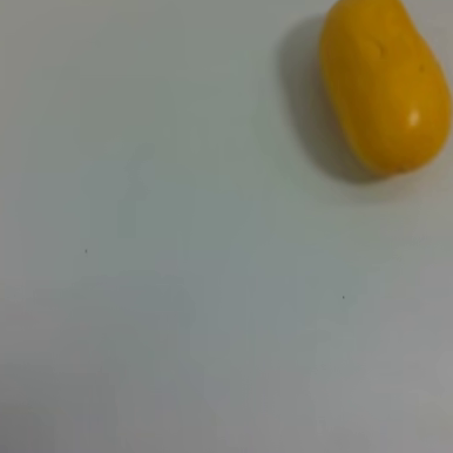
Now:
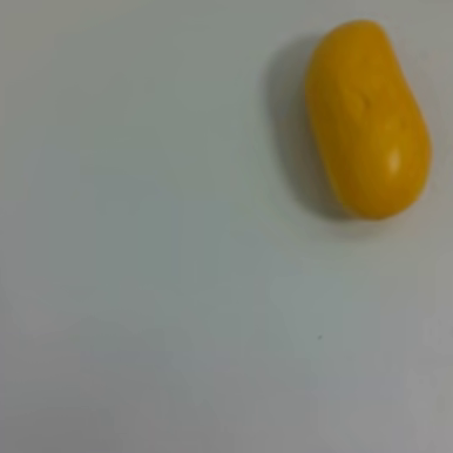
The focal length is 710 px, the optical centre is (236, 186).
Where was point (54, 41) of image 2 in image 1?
[70, 26]
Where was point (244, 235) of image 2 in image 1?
[262, 199]
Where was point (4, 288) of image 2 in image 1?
[11, 252]
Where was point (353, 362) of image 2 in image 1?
[383, 324]
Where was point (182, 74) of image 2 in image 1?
[196, 52]
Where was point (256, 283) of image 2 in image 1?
[275, 245]
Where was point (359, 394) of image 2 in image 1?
[391, 358]
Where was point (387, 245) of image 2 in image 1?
[413, 208]
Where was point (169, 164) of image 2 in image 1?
[183, 134]
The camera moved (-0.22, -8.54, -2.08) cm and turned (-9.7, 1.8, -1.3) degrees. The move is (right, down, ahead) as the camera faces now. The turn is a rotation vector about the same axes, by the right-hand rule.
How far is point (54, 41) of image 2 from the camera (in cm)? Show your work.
Same point in image 1: (70, 26)
Lens distortion: small
Corrected for the turn = (70, 26) rotated by (9.7, -1.8, 1.3) degrees = (42, -113)
Shift in y = -113 − 41 = -154 px
Pixels from centre = -113 − 186 = -299 px
Depth = (focal length × move down − pixels from centre × move ahead) / shift = (710 × (-8.54) − (-299) × (-2.08)) / (-154) = (-6063.4 − 621.92) / (-154) = -6685.32 / (-154) = 43.4 cm
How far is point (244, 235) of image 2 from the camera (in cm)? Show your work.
Same point in image 1: (262, 199)
Lens distortion: small
Corrected for the turn = (262, 199) rotated by (9.7, -1.8, 1.3) degrees = (241, 78)
Shift in y = 78 − 235 = -157 px
Pixels from centre = 78 − 186 = -108 px
Depth = (focal length × move down − pixels from centre × move ahead) / shift = (710 × (-8.54) − (-108) × (-2.08)) / (-157) = (-6063.4 − 224.64) / (-157) = -6288.04 / (-157) = 40.1 cm
